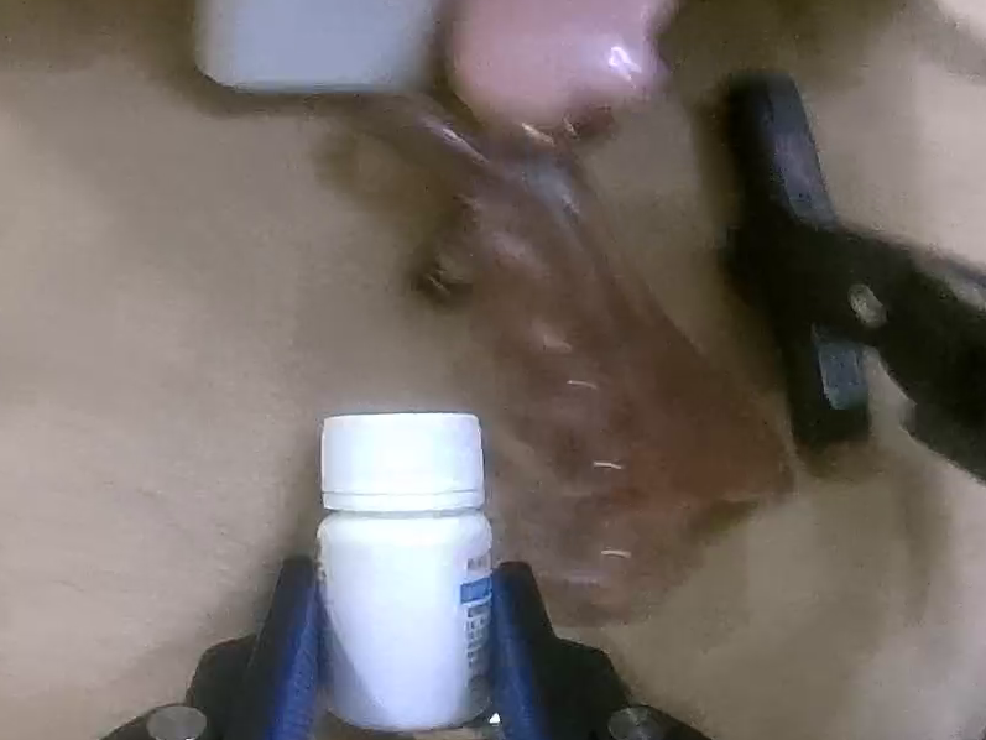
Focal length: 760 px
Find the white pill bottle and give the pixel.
x=401, y=564
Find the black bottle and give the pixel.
not in this picture
